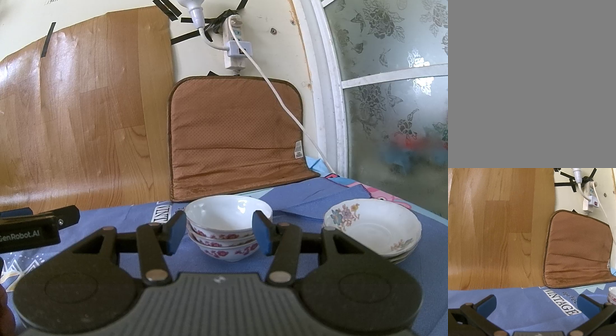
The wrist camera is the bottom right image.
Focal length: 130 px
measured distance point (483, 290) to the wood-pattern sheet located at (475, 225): 0.232 meters
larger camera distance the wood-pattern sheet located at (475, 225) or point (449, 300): The wood-pattern sheet located at (475, 225)
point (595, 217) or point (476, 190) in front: Point (476, 190)
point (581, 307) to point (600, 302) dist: 0.208 meters
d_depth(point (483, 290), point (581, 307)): 0.248 meters
